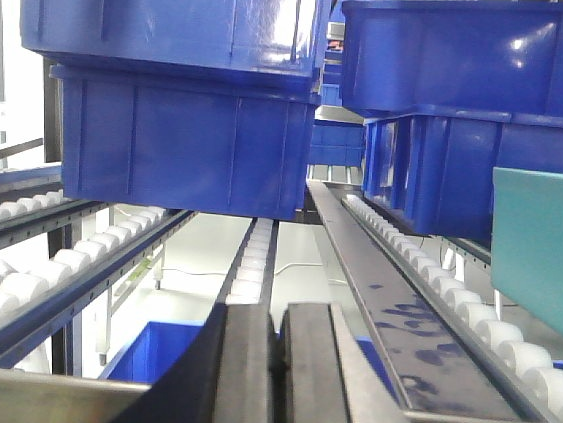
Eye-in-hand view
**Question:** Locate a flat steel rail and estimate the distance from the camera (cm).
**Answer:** (400,315), 33 cm

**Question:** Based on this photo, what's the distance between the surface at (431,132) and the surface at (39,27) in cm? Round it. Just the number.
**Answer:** 50

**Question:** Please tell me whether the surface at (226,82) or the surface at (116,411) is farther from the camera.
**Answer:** surface at (226,82)

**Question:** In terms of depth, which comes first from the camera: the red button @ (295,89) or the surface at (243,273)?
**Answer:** no red button in this image

